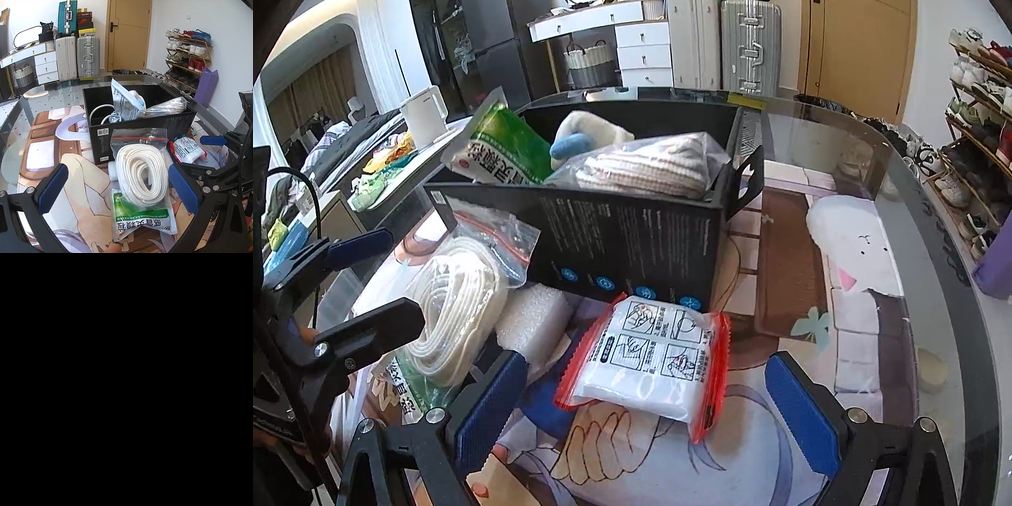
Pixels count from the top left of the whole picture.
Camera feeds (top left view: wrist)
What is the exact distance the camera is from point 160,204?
0.374ft

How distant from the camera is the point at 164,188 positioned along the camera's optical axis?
122mm

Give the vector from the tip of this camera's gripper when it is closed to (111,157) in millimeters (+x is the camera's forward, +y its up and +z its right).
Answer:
(40, -7, -13)

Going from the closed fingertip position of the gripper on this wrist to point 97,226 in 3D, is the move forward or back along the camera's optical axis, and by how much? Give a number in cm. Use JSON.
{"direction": "back", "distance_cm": 2.9}

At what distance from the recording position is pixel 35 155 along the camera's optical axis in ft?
0.528

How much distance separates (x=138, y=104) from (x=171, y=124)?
0.231 feet

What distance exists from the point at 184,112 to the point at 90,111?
0.181 meters

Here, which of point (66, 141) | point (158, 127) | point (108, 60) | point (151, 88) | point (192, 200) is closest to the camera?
point (192, 200)

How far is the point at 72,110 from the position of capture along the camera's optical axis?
0.913 feet

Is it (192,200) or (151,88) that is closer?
(192,200)

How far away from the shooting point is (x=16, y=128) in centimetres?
20.7

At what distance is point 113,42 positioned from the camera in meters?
1.856

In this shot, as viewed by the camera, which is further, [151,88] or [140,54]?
[140,54]

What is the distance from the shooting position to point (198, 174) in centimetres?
11.9

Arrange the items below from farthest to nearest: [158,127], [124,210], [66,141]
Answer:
[66,141]
[158,127]
[124,210]

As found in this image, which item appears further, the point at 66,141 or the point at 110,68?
the point at 110,68

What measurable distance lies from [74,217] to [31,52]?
196.1cm

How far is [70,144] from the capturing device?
19.5cm

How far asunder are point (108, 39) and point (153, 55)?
966 mm

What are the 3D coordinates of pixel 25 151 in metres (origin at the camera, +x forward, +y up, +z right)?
(0.161, -0.047, -0.190)

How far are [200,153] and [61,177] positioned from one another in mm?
205

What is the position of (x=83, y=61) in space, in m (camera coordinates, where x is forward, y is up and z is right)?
(1.487, 0.968, -0.604)

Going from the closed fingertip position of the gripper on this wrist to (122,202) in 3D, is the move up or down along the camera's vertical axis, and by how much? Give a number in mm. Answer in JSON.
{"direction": "down", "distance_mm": 49}

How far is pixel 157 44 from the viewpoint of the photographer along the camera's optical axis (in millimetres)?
1909

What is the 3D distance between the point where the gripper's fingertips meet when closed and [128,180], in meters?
0.025

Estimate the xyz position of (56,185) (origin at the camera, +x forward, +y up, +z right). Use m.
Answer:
(0.074, -0.047, -0.055)

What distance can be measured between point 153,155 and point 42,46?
1.916 meters
